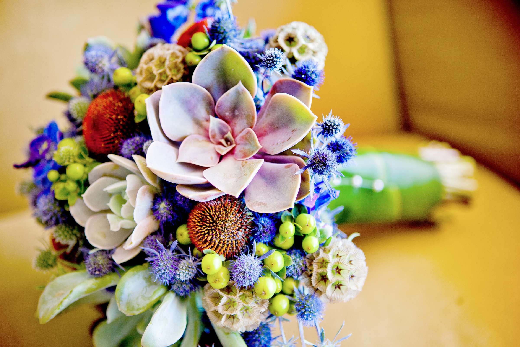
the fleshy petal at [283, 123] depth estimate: 8.8 inches
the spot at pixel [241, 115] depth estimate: 9.3 inches
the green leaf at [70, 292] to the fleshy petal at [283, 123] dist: 6.4 inches
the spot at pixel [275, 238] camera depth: 9.1 inches
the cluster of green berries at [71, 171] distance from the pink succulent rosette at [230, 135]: 4.3 inches
